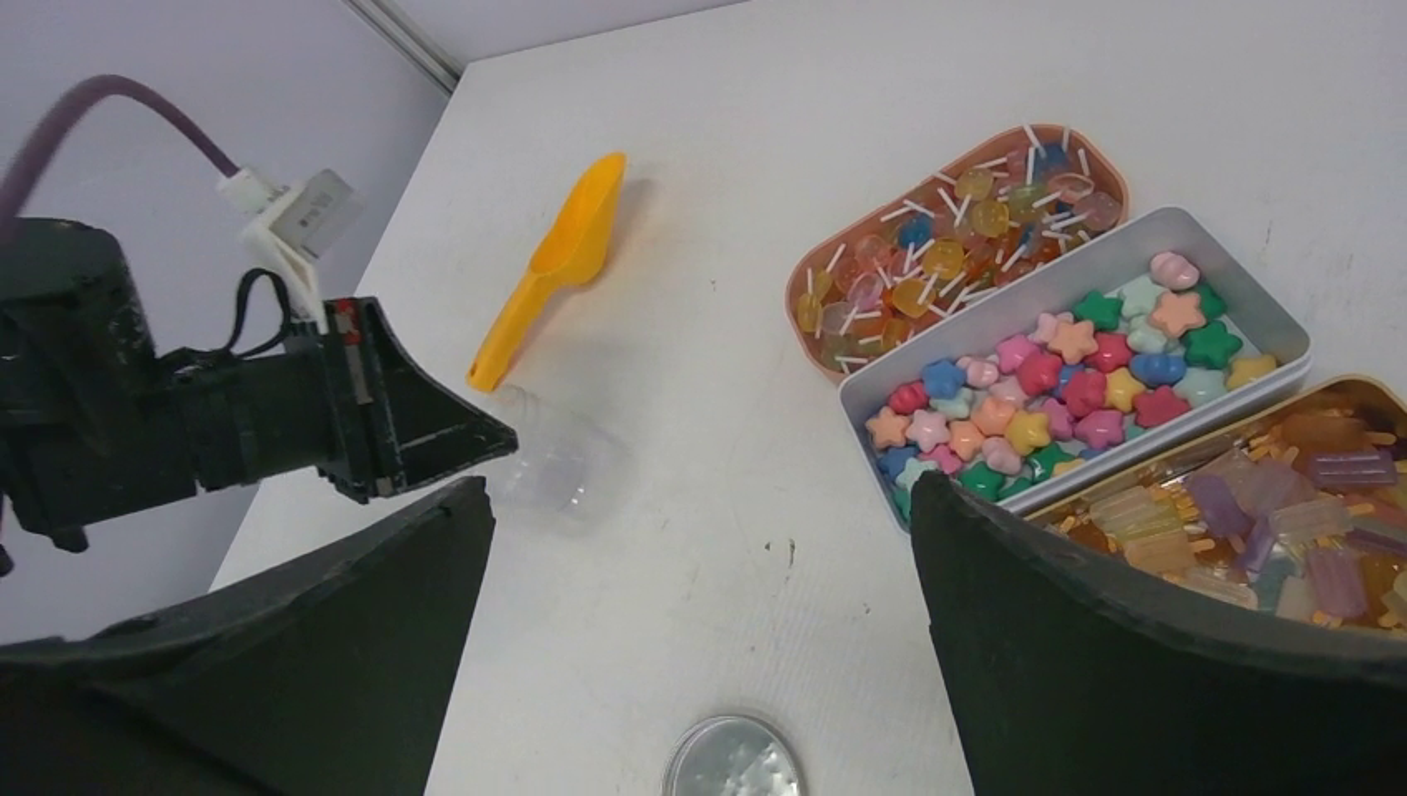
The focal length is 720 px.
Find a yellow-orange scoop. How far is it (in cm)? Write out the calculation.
Position in the image: (569, 257)
Edge pixels: (489, 390), (625, 165)
Span in pixels = sqrt((625 - 489)**2 + (390 - 165)**2) = 263 px
Actual span ~ 21.8 cm
Depth = focal length * actual span / span in pixels = 720 * 21.8 / 263 = 59.7 cm
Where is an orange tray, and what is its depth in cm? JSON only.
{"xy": [1004, 141], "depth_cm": 40.9}
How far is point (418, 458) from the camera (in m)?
0.373
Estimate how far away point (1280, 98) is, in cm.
38.4
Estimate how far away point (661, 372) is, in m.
0.530
